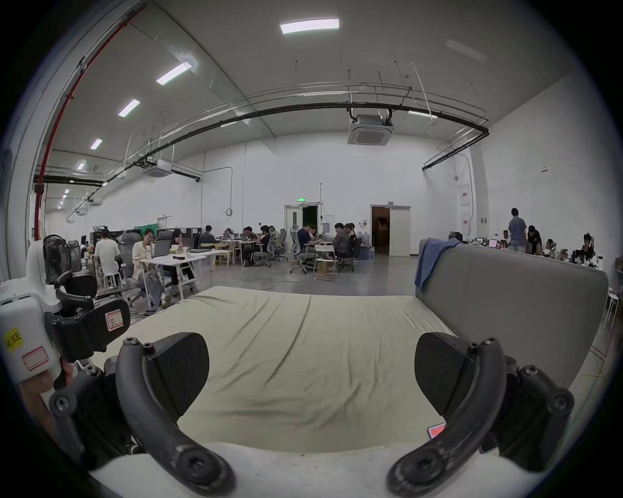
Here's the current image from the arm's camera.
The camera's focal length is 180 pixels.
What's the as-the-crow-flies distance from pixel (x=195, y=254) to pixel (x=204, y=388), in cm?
220.0 centimeters
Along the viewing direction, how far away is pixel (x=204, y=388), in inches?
19.4 inches
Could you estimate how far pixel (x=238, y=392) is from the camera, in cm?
50.9 centimeters
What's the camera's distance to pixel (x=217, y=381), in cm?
54.5 centimeters
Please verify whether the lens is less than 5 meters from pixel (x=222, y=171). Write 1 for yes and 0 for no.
0
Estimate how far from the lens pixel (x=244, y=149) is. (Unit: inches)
295.4 inches
